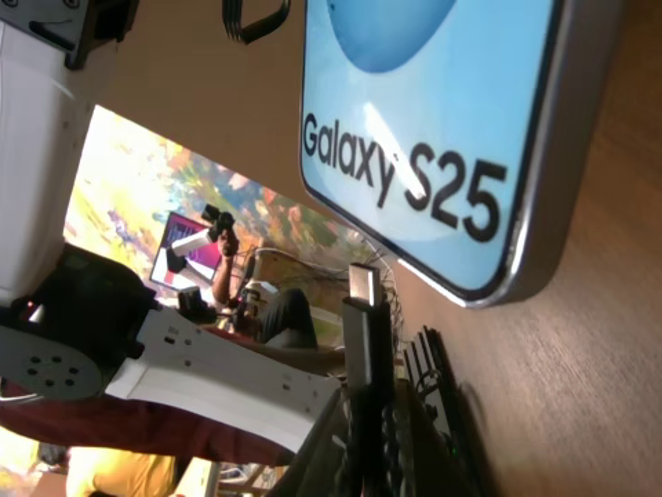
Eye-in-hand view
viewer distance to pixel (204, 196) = 257 cm
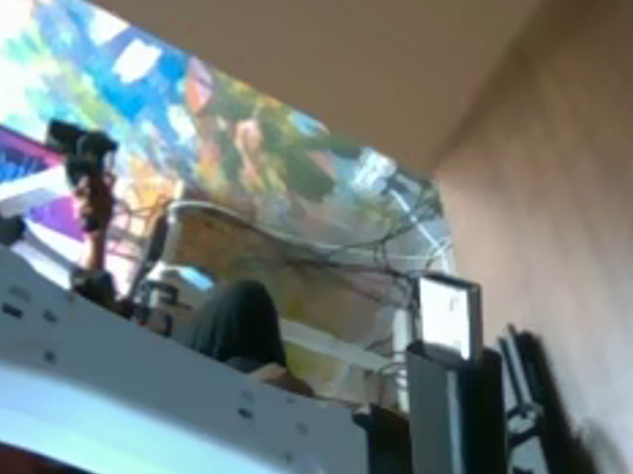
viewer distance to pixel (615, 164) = 62 cm
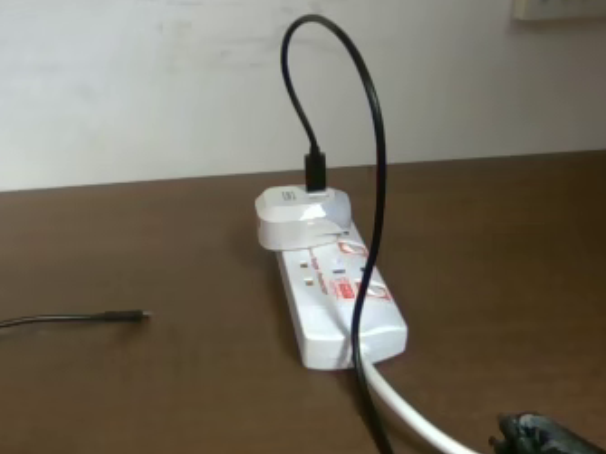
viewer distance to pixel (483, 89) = 64 cm
